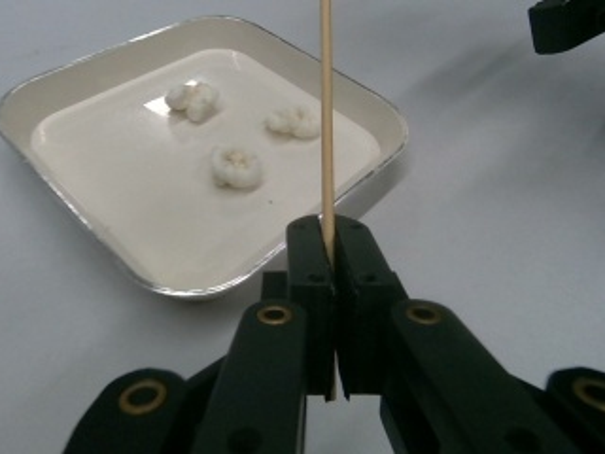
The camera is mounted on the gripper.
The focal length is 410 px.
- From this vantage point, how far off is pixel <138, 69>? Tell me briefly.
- Around 224 millimeters.
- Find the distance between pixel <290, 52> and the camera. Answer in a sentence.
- I'd say 234 millimeters.
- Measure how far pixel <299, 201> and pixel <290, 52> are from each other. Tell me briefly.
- Close to 101 millimeters.
